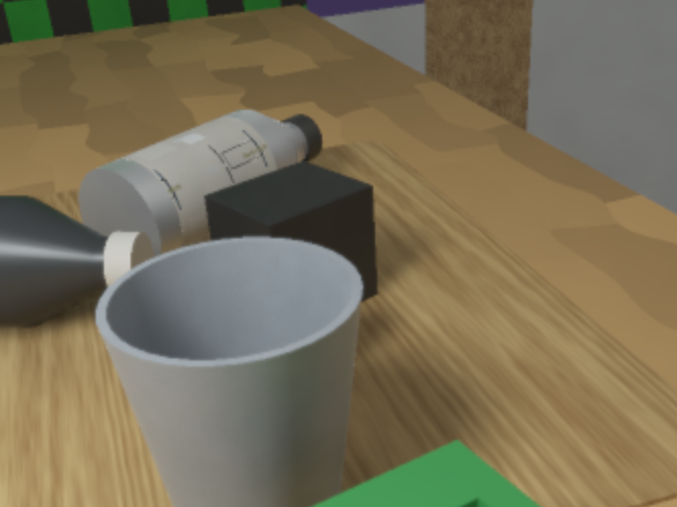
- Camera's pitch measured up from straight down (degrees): 64 deg
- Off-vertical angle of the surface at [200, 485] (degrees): 8 deg
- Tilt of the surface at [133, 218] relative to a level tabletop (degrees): 90 deg
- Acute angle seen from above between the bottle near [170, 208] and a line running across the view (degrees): 54 deg
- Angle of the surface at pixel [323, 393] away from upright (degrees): 8 deg
